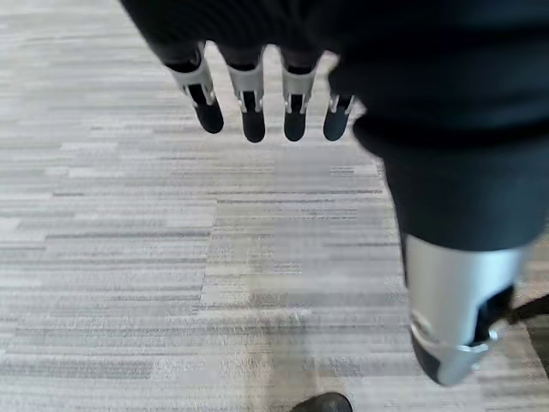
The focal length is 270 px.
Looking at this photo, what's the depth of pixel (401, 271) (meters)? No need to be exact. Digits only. 0.65
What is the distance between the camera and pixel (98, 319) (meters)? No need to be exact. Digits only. 0.60
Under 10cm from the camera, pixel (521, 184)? Yes
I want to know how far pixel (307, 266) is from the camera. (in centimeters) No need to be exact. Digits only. 67
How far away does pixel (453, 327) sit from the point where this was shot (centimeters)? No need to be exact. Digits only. 9
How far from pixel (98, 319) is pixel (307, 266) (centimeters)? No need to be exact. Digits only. 49
